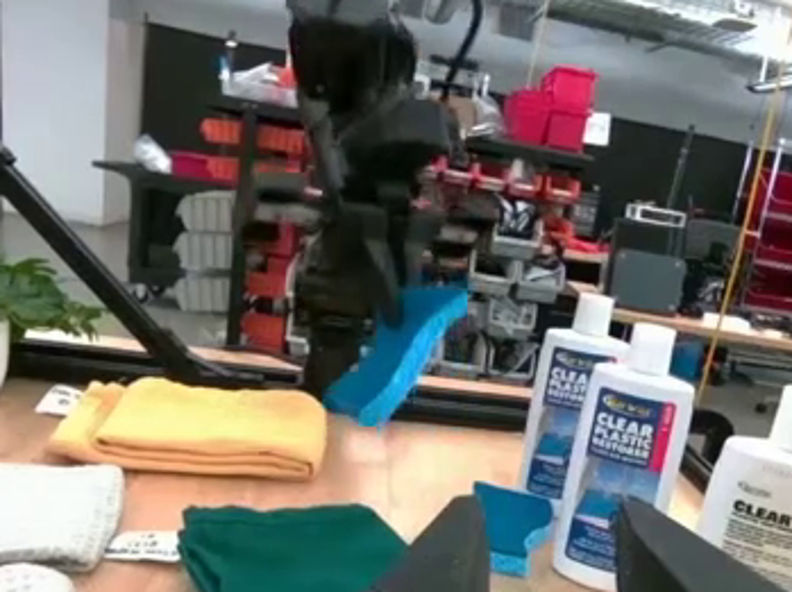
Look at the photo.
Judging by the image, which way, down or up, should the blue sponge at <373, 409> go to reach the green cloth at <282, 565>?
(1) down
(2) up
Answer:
(1)
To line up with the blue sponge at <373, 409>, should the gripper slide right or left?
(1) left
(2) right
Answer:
(1)
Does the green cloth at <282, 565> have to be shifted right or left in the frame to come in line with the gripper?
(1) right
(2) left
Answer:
(1)
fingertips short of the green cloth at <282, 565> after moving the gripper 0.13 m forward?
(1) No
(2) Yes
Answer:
(2)
